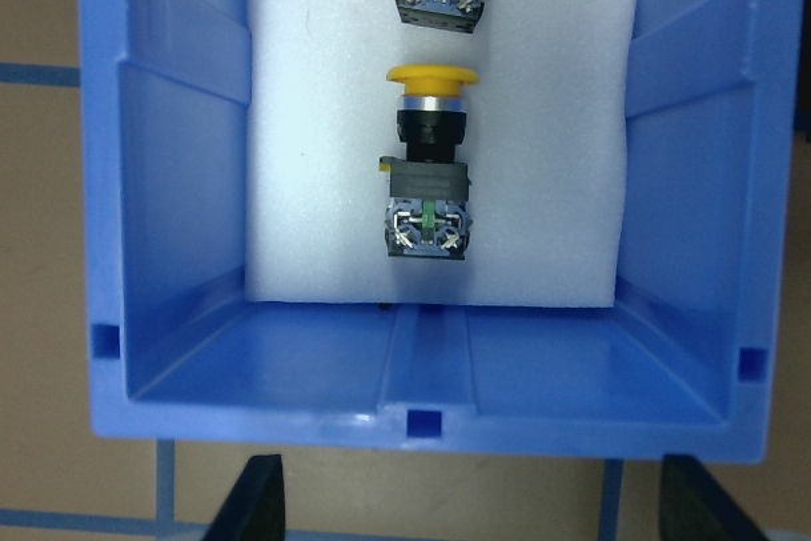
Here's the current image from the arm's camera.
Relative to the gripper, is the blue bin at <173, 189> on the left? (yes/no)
yes
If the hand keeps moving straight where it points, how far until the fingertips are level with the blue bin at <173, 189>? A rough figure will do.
around 6 centimeters
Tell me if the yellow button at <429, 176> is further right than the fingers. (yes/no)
no
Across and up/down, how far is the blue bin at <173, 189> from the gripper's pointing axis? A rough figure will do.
left by 10 centimeters, up by 7 centimeters
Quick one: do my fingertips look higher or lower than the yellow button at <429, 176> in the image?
lower
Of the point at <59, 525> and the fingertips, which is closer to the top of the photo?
the fingertips
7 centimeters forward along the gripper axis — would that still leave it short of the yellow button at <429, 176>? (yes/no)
yes
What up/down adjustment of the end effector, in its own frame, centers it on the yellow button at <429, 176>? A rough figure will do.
up by 7 centimeters
